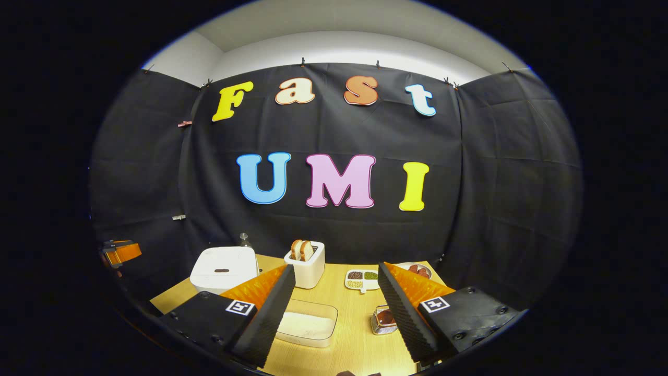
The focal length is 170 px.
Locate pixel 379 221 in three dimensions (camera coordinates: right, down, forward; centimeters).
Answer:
(24.5, 18.0, 88.0)

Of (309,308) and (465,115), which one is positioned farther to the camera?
(465,115)

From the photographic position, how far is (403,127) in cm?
84.0

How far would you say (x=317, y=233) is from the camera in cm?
90.3

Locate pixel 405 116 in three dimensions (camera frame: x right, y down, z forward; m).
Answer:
(0.424, -0.506, 0.835)

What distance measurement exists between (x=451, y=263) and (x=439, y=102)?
48.25 inches

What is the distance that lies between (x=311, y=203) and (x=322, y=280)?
44.6cm

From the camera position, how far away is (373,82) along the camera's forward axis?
2.734 ft

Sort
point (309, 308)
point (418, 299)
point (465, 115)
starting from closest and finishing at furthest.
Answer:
1. point (418, 299)
2. point (309, 308)
3. point (465, 115)

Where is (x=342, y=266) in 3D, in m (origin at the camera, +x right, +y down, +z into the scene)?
(0.040, 0.425, 0.767)

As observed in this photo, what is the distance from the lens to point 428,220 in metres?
0.879

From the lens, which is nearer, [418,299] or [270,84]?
[418,299]

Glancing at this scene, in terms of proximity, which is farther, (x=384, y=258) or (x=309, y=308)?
(x=384, y=258)

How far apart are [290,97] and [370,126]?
0.520 meters

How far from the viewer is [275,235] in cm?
93.5

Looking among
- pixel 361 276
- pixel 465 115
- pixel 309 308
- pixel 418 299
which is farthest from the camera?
pixel 465 115

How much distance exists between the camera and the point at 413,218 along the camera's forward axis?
878 mm

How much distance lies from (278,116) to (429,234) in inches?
47.43

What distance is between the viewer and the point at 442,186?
86.2 centimetres

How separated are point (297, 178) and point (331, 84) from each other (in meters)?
0.685

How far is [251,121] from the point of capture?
2.744 feet

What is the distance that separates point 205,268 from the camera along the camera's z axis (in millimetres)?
353

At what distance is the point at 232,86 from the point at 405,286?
4.417 feet
